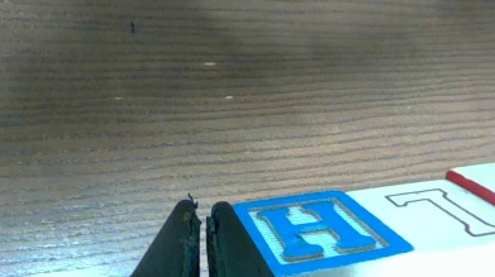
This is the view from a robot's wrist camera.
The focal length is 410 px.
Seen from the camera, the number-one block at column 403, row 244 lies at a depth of 8 cm.
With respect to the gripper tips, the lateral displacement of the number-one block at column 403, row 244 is 4 cm right.
